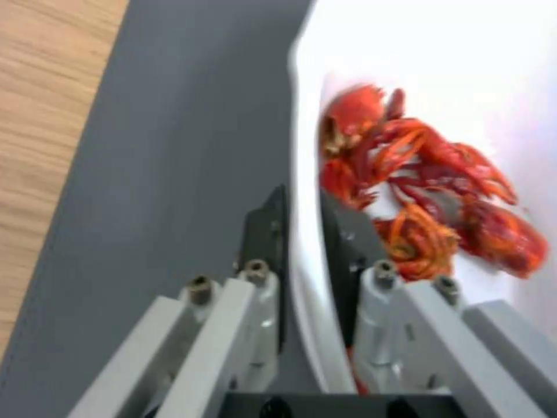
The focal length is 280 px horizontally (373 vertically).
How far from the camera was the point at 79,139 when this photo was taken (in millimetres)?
166

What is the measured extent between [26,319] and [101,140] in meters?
0.080

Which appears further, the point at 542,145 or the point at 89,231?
the point at 542,145

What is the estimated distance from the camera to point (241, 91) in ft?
0.655

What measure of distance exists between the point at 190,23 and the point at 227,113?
0.060 meters

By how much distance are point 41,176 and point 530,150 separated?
304 mm

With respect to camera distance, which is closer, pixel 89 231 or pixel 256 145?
pixel 89 231

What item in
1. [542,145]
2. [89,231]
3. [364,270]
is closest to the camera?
[364,270]

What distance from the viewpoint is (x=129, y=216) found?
0.532ft

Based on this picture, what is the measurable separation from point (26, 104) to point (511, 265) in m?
0.291

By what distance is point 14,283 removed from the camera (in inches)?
5.57

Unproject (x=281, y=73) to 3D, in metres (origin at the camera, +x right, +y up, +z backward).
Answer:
(0.003, 0.077, -0.211)

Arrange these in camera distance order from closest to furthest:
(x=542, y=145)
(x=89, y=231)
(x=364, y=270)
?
(x=364, y=270) → (x=89, y=231) → (x=542, y=145)

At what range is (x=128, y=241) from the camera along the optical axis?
159 millimetres

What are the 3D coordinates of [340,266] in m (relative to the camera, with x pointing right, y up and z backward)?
(0.022, -0.015, -0.101)

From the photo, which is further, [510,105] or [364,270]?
[510,105]

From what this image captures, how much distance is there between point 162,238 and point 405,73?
0.566 feet

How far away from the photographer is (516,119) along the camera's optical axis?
189mm

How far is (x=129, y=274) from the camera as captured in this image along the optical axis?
6.11 inches

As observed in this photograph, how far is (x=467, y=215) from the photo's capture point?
168 millimetres

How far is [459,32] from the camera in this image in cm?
17.7

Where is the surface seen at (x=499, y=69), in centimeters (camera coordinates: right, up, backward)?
(14.6, 6.9, -18.4)

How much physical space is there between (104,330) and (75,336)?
0.043 ft
